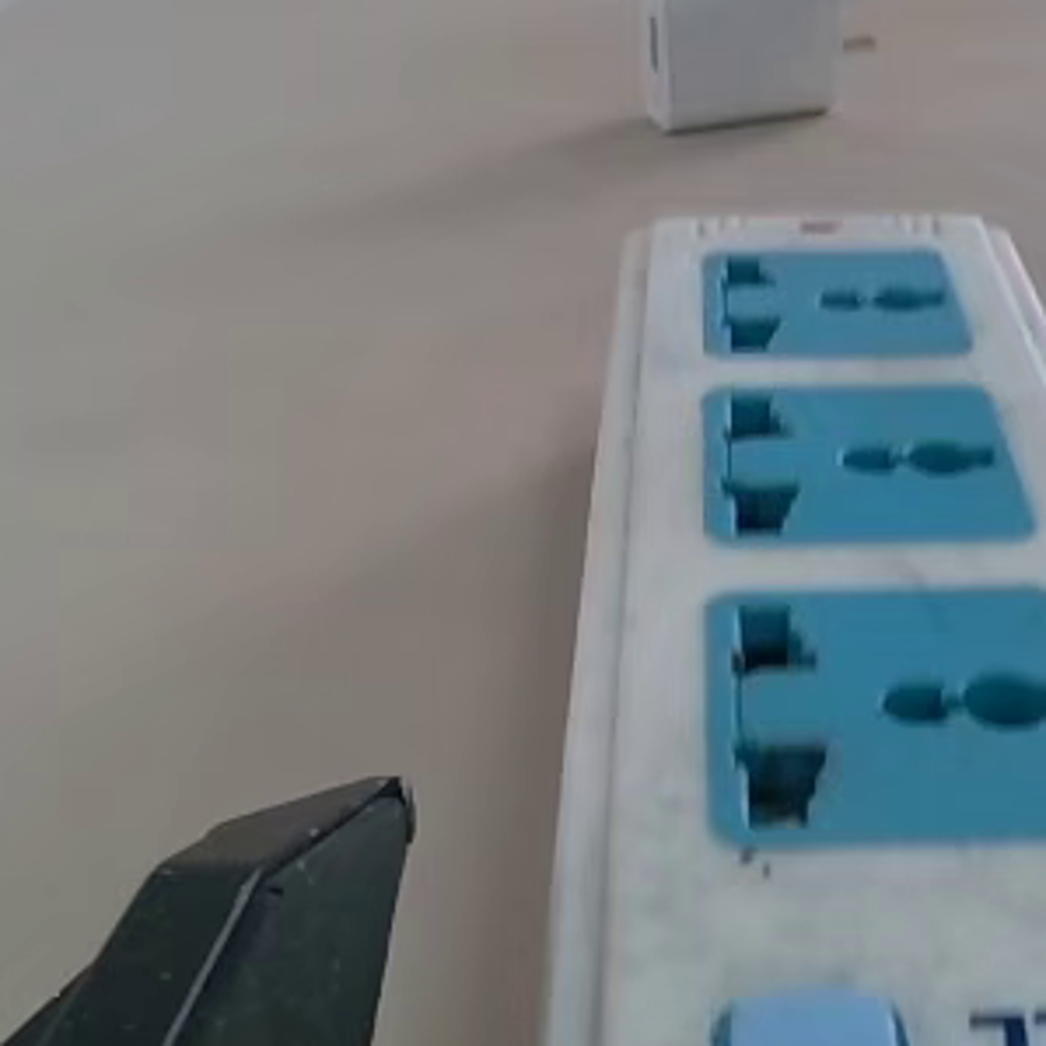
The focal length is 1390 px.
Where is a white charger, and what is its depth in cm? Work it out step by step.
Pixel: (739, 29)
Endpoints: (642, 41), (840, 20)
Span in the image = sqrt((840 - 642)^2 + (41 - 20)^2) = 199 px
Actual span: about 4.6 cm
Depth = focal length * actual span / span in the image = 1390 * 4.6 / 199 = 32.1 cm
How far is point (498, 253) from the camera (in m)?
0.257
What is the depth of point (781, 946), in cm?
9.3
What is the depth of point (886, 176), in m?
0.287
